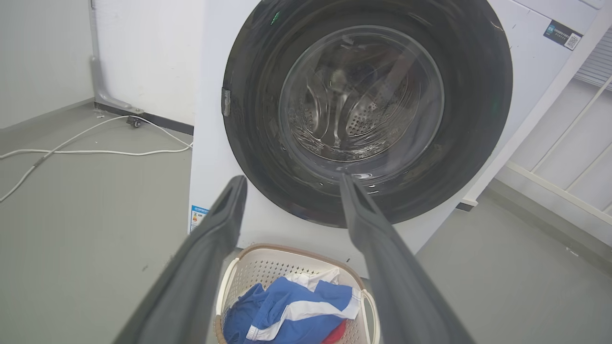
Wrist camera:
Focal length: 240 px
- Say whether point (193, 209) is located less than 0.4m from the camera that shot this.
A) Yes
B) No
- B
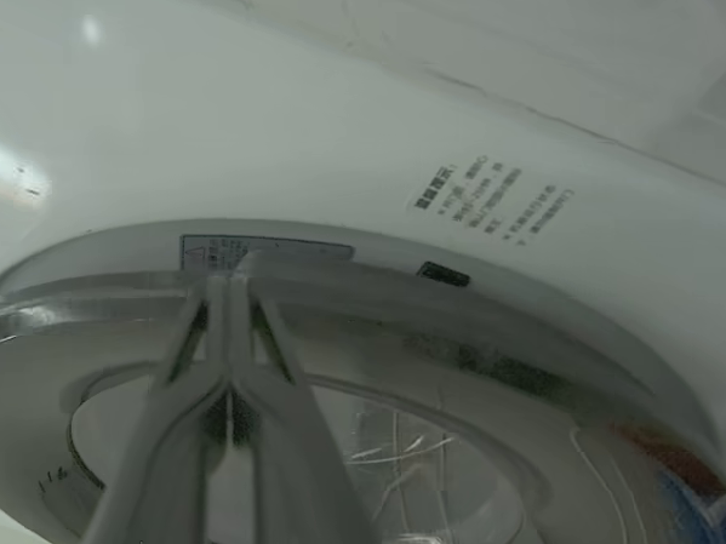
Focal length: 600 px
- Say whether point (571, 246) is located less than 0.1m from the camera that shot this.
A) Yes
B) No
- B
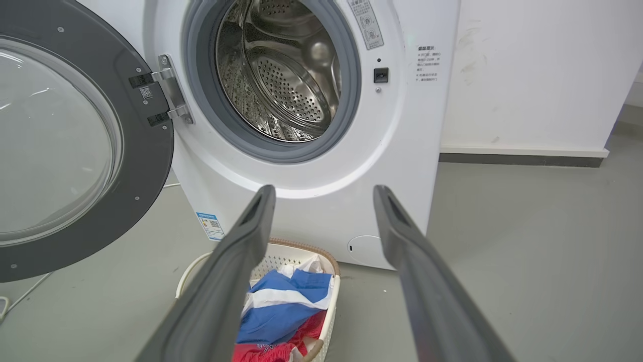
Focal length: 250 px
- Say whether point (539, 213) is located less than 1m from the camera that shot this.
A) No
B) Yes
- B
